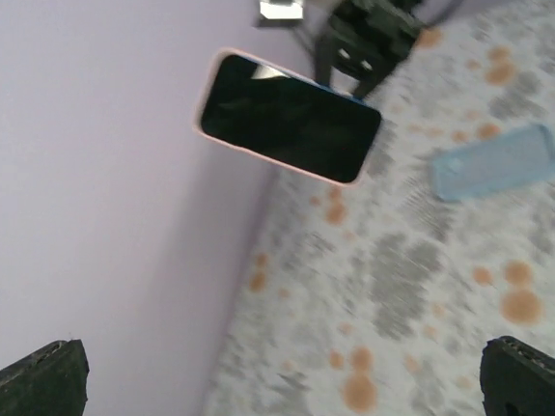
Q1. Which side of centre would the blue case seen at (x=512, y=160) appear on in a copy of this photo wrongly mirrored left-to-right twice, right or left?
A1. right

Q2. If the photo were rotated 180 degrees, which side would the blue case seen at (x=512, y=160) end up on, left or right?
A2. left

